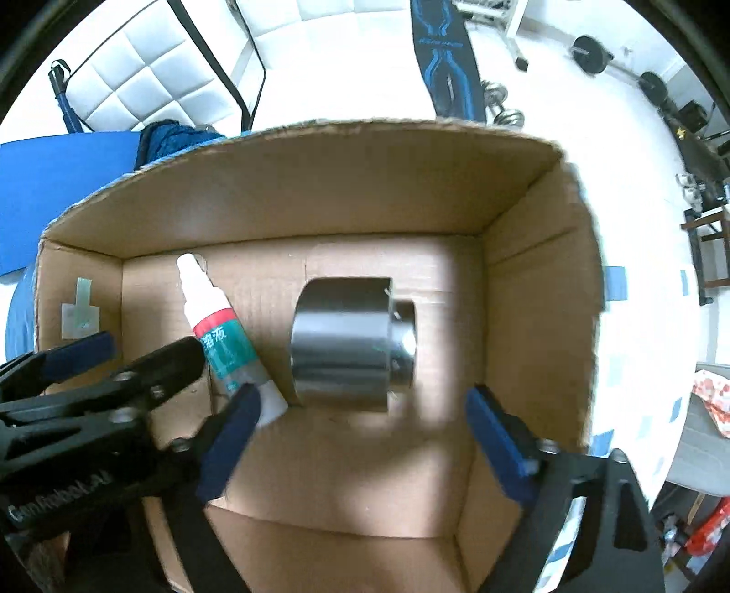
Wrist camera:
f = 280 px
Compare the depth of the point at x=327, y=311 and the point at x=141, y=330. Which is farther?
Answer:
The point at x=141, y=330.
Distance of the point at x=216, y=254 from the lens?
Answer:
Approx. 182 mm.
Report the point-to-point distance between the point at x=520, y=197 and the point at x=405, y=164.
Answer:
Approx. 58 mm.
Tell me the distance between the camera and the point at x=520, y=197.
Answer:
Approx. 105 mm.
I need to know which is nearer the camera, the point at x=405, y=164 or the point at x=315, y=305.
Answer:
The point at x=405, y=164.
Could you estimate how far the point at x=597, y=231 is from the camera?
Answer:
Approx. 61 mm.
